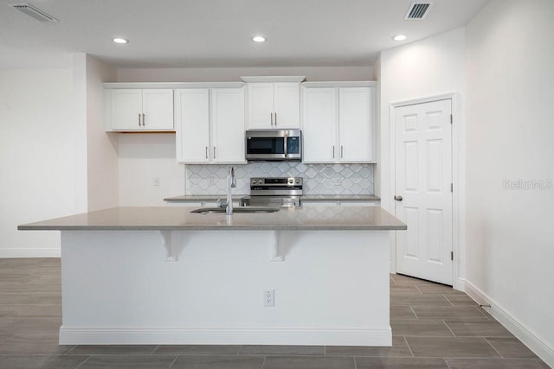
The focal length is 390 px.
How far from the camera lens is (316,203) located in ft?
15.4

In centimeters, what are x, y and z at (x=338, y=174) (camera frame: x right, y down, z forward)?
(83, -14, 524)

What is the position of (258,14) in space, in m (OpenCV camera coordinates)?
(-0.17, -1.54, 3.52)

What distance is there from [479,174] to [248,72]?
3.21 meters

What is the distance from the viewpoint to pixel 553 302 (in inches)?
92.4

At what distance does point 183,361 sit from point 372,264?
1350 millimetres

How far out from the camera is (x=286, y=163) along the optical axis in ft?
17.3

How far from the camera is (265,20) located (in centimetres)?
365

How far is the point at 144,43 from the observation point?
430 cm

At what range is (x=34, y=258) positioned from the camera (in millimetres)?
5301

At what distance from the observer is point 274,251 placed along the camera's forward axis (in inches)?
101

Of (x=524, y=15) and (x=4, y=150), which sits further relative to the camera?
(x=4, y=150)

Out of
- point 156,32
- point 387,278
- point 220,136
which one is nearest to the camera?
point 387,278

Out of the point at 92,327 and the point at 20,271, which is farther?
the point at 20,271

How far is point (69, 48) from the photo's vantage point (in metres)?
4.48

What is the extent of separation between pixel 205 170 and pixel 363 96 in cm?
230

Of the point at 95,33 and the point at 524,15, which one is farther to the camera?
the point at 95,33

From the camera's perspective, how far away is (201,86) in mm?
4949

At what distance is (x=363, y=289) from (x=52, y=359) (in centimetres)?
204

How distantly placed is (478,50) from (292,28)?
1.73m

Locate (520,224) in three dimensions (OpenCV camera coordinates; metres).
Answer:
(1.72, 0.28, 2.76)

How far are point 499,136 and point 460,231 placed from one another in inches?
45.3

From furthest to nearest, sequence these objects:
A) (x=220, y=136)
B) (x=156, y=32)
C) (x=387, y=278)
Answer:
(x=220, y=136), (x=156, y=32), (x=387, y=278)
